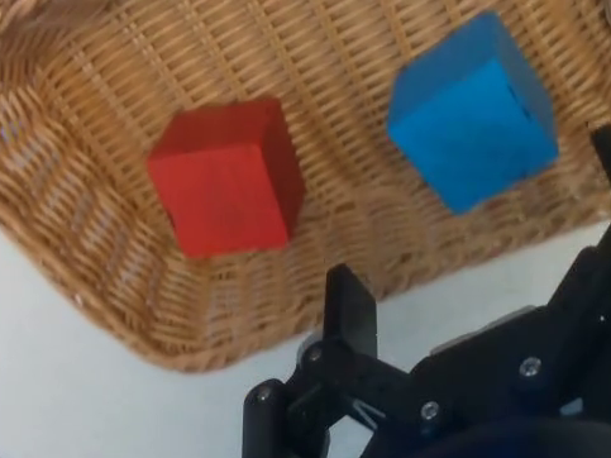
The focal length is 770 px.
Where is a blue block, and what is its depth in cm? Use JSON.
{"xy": [471, 117], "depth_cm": 28.7}
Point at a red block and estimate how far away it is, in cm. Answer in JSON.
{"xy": [223, 163], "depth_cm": 31.3}
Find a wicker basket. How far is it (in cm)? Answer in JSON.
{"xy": [75, 85], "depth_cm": 35.6}
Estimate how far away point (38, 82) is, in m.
0.36
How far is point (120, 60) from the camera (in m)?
0.35
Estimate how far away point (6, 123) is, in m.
0.35
